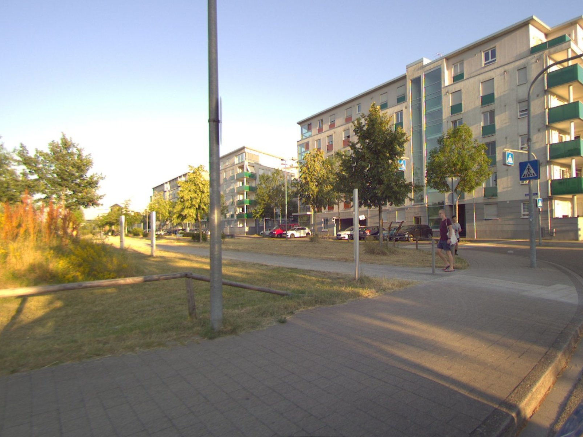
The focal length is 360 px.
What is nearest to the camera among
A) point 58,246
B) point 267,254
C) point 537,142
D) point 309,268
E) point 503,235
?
point 58,246

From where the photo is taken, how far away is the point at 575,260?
478 inches

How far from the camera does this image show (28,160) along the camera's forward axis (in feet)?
68.9

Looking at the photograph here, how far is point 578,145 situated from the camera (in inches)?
1040

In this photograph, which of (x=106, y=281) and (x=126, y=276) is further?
(x=126, y=276)

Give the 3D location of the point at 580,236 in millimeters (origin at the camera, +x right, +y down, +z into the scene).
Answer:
(22289, 1361, 26827)

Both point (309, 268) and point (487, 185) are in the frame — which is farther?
point (487, 185)

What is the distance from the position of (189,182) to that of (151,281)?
919 inches

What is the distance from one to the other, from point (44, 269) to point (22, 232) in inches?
36.1

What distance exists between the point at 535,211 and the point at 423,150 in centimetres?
1294

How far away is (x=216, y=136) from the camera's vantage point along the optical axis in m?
4.61

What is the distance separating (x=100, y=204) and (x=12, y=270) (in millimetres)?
17575

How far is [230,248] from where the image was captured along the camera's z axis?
2188 centimetres

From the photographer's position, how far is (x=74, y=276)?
8.63m

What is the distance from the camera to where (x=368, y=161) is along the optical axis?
661 inches

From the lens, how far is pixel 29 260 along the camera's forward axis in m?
8.42

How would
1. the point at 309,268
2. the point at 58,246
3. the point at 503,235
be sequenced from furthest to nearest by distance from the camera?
the point at 503,235 > the point at 309,268 > the point at 58,246

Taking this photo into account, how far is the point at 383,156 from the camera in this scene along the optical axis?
1591 centimetres

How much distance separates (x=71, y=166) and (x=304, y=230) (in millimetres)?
31612

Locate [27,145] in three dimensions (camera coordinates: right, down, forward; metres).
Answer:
(-14.65, -3.92, 20.89)

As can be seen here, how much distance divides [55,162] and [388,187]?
62.0ft

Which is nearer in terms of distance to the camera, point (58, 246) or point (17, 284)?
point (17, 284)

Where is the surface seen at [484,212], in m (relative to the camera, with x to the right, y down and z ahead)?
(18.21, -0.56, 33.20)
